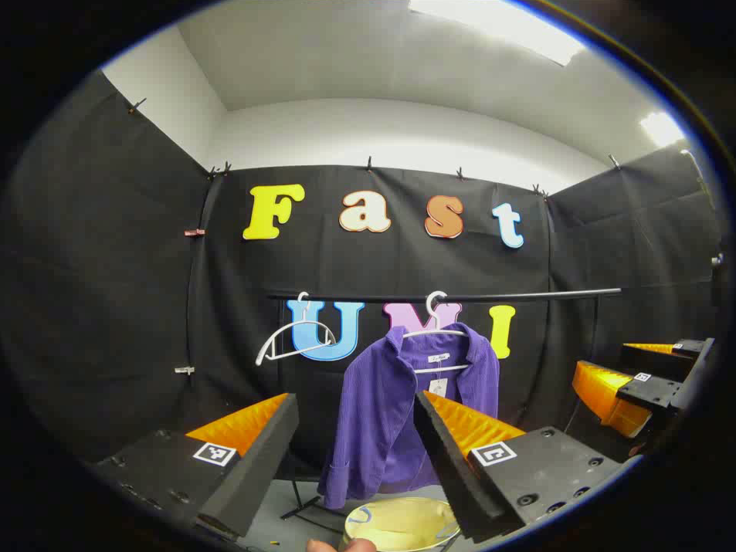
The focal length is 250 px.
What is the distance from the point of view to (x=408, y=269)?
1.108 metres

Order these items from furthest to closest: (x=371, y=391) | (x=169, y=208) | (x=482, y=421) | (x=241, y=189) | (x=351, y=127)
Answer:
(x=351, y=127), (x=241, y=189), (x=169, y=208), (x=371, y=391), (x=482, y=421)

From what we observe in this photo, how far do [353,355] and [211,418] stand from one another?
86.1 cm

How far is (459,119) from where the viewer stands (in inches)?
65.44

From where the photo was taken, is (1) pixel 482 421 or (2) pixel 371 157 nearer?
(1) pixel 482 421

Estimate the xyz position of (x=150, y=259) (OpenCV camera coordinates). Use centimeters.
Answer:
(-86.2, -8.3, 69.6)

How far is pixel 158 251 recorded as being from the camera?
0.746 metres

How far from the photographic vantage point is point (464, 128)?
164.4 cm

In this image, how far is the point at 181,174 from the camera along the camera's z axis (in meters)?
0.815

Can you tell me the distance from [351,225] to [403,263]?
309mm

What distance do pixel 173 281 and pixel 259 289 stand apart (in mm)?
416

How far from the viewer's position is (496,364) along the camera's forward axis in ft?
1.739

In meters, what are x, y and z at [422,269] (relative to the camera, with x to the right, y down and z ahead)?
(0.252, -0.037, 1.113)

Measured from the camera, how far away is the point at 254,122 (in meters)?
1.542

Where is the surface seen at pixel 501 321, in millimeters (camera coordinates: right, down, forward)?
(670, 254, 1087)

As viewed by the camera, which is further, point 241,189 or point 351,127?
point 351,127

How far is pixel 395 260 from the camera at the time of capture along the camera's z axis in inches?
43.67

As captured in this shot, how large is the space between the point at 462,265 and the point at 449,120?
1570mm

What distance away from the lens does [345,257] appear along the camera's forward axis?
3.568 ft

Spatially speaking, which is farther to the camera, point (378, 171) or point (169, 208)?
point (378, 171)

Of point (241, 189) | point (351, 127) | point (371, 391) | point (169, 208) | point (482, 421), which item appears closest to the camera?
point (482, 421)

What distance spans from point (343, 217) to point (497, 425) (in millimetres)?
1116

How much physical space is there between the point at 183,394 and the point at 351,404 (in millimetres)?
949
